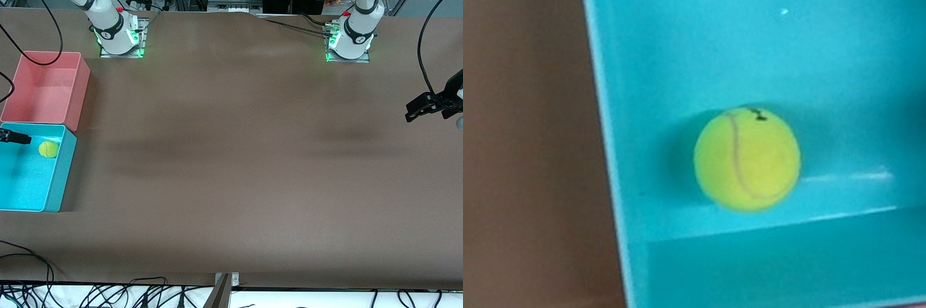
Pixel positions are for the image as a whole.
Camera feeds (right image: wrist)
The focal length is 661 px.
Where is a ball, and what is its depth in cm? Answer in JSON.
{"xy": [746, 157], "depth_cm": 39.3}
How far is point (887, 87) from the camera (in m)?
0.444
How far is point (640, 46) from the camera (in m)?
0.429
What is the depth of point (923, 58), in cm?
43.8
